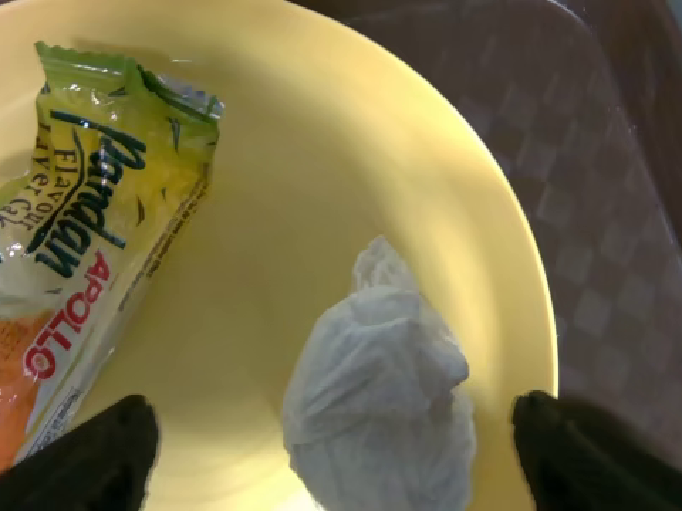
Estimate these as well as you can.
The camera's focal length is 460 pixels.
Do the fingers need to come up or go down in the wrist cam's view to aim at the yellow plate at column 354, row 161?
The gripper should go up.
Looking down the gripper's axis, how far ahead of the tips is the yellow plate? (in centimetres)
The yellow plate is 5.8 cm ahead.
Tell me the sideways distance I'd have to cover to line up with the yellow plate. (in centimetres)
That's 0.7 cm right.
